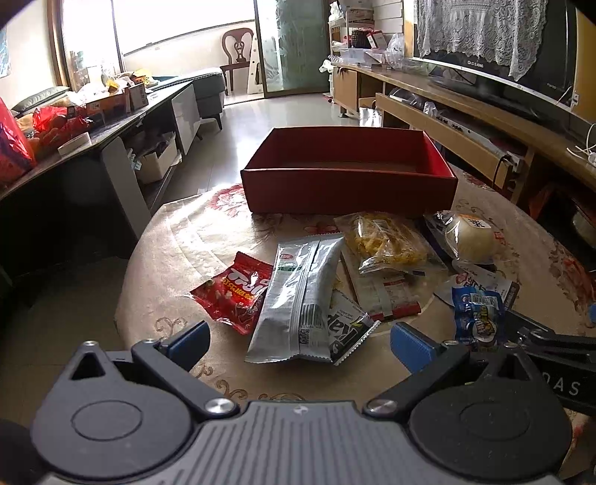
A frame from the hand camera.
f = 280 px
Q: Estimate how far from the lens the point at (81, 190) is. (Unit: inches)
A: Looks like 17.6 in.
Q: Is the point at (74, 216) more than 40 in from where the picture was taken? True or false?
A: False.
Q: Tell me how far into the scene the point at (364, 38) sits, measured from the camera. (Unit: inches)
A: Close to 47.2 in.
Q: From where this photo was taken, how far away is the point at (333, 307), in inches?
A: Approximately 9.5 in.
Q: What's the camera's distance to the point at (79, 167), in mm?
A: It's about 413 mm away.
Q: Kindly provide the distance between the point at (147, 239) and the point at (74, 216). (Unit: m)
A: That's roughly 0.335 m.
